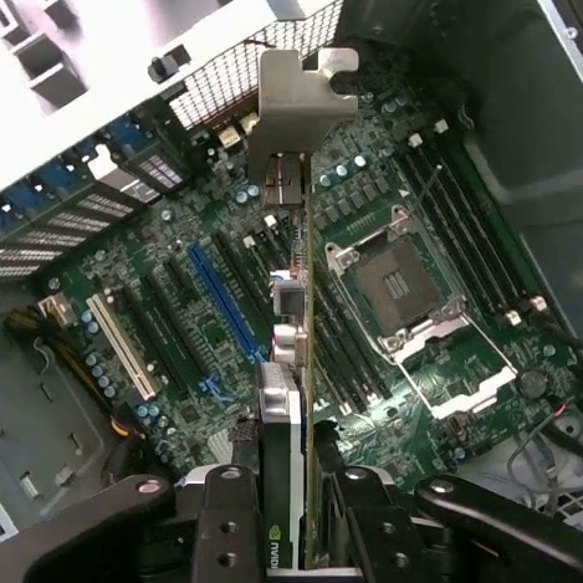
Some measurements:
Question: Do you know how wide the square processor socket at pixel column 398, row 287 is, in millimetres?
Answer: 47

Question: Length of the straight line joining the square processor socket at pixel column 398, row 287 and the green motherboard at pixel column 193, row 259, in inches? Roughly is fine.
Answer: 6

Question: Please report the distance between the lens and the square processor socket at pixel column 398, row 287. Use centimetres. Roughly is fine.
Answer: 36

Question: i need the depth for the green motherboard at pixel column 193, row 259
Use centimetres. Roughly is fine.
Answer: 36

